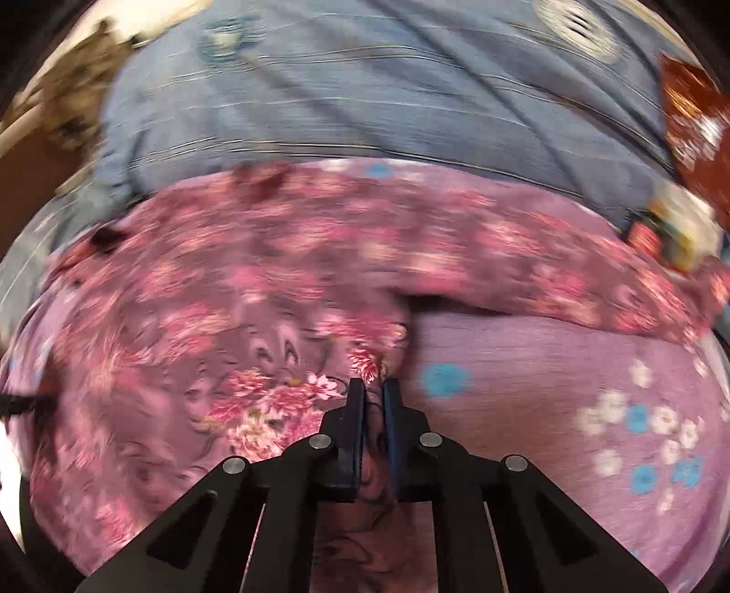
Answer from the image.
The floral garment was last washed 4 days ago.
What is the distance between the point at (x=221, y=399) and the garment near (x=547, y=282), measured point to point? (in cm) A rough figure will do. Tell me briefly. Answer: Looks like 21 cm.
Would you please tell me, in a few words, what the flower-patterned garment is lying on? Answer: A lighter purple cloth
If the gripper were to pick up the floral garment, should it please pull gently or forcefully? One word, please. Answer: Gently
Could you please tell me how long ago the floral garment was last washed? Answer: 4 days ago
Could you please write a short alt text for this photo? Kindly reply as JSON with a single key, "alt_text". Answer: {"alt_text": "A black gripper over a dark pink floral garment lying on a lighter purple cloth, with blue denim behind"}
